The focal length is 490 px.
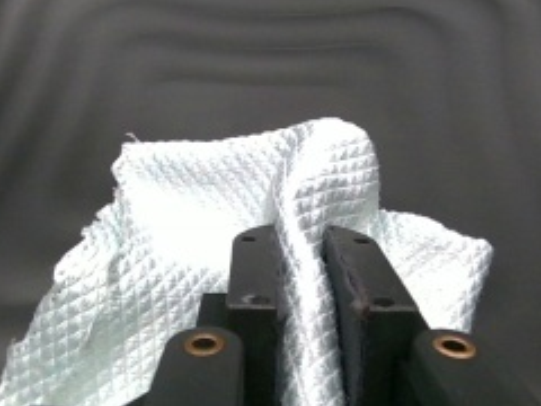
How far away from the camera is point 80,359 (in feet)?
0.306

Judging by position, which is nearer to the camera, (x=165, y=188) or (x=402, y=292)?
(x=402, y=292)

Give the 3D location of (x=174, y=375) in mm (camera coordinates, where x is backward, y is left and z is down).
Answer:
(-60, 12, 22)

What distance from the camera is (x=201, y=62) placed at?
0.223 meters

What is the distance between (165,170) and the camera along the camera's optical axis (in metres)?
0.134

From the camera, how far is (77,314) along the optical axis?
0.321ft

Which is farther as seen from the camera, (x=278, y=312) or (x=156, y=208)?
(x=156, y=208)

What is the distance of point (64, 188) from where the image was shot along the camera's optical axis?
18.7 cm

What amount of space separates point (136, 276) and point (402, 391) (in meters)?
0.061

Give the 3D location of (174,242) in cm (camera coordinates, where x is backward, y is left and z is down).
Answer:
(-11.5, 2.3, 0.9)

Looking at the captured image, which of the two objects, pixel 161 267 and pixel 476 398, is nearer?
pixel 476 398

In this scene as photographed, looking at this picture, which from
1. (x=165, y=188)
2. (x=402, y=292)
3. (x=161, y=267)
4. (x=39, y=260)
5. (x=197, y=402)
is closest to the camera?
(x=197, y=402)

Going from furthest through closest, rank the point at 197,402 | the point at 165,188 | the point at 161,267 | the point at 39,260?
the point at 39,260
the point at 165,188
the point at 161,267
the point at 197,402

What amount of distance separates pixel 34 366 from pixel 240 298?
50 millimetres

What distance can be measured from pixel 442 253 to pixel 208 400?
8.7 cm

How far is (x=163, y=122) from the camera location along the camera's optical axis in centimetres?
20.8

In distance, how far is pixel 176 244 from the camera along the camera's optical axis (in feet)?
0.376

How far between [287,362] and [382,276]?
2.1 cm

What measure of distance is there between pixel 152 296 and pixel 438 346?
0.059m

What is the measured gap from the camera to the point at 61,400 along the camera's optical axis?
3.56 inches

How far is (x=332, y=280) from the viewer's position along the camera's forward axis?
89 millimetres

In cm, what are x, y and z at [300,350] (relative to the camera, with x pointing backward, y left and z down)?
(-7.9, -0.5, 2.4)

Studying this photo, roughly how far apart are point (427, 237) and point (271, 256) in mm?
59
